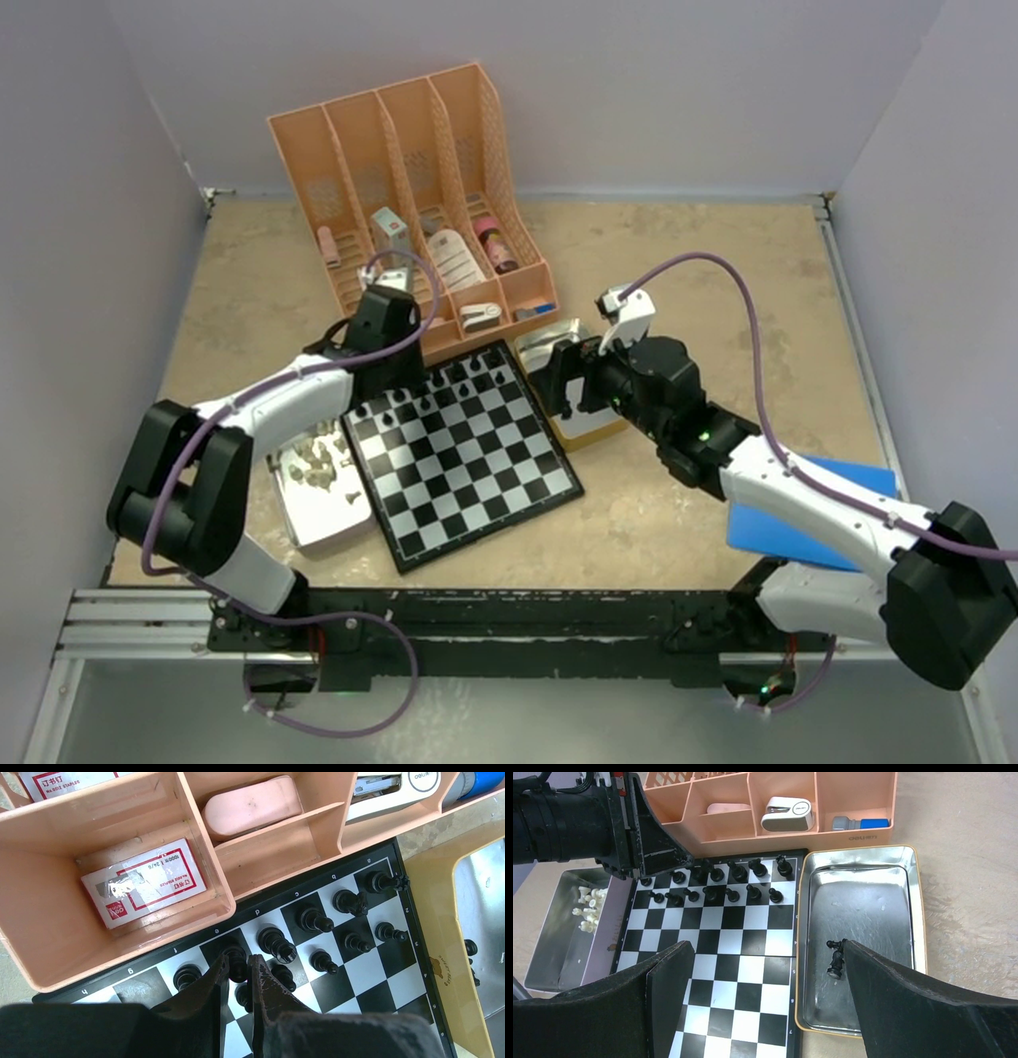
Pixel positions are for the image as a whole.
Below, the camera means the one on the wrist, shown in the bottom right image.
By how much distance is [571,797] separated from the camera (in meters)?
0.22

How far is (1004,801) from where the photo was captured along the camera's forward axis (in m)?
0.29

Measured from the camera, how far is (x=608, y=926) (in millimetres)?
372

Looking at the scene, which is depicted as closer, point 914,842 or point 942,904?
point 942,904

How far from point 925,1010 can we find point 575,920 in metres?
0.52

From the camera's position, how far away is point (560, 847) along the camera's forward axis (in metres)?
0.21

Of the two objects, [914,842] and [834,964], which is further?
[914,842]

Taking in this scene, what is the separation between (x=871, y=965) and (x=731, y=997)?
225mm

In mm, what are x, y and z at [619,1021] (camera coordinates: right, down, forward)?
(-46, 31, 78)

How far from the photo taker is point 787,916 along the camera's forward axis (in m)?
0.31

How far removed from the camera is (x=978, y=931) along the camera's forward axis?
10.37 inches

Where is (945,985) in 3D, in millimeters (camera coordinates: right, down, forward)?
(56, 21, 82)

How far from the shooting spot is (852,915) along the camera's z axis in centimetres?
30.3

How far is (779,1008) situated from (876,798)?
0.28 metres

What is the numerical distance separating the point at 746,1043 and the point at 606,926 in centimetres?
25.9

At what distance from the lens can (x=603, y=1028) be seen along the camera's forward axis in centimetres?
7.0

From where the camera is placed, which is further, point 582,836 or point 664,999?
point 582,836

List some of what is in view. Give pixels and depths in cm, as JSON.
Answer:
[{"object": "metal tray", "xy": [870, 891], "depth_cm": 30.5}]
